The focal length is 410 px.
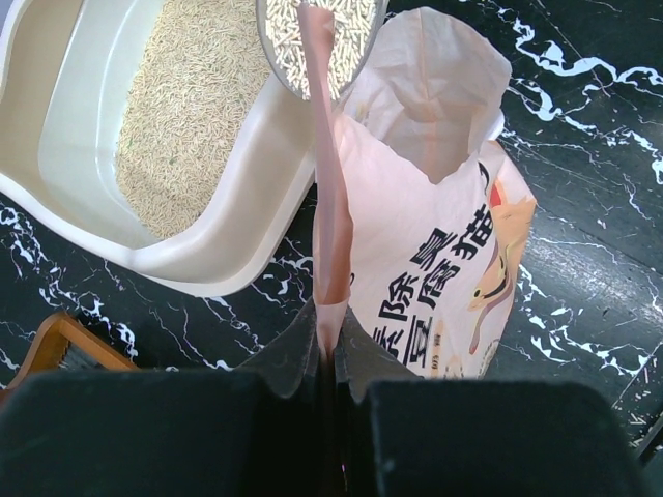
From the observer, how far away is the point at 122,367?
1.410 feet

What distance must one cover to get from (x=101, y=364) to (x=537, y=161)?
0.512 metres

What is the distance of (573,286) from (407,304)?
23.2cm

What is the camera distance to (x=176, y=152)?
407 mm

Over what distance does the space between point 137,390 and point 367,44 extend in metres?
0.171

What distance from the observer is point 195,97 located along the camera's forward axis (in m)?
0.405

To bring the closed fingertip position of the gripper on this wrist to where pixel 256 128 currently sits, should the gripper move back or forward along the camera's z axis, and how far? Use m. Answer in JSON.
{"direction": "forward", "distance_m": 0.115}

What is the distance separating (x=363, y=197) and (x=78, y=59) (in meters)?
0.397

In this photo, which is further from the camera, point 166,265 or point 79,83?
point 79,83

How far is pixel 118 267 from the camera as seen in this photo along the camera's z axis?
0.466 meters

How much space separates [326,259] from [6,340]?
1.894 ft

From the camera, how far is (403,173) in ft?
0.517

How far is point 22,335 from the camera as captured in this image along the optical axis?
1.649 feet

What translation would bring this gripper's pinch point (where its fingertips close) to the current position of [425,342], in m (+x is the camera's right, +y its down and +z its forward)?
(0.051, 0.029, 0.066)

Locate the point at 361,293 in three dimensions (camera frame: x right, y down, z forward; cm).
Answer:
(1.2, 1.7, 16.8)

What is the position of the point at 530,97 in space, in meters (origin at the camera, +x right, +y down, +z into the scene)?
(0.176, -0.137, 0.356)

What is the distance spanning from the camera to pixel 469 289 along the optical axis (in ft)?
0.780

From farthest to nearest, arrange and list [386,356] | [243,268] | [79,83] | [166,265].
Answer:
1. [79,83]
2. [243,268]
3. [166,265]
4. [386,356]

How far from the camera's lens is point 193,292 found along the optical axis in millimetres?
344

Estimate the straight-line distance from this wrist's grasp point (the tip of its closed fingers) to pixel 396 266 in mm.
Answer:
41

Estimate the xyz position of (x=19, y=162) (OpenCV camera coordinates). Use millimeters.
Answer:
(-288, -83, 367)

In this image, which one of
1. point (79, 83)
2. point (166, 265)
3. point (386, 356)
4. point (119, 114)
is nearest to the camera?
point (386, 356)

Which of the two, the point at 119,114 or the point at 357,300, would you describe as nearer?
the point at 357,300

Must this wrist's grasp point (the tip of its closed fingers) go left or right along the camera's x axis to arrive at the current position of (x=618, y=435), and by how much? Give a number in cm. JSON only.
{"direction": "right", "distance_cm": 2.4}

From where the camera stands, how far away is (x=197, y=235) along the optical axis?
0.897 feet

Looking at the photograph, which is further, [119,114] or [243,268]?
[119,114]
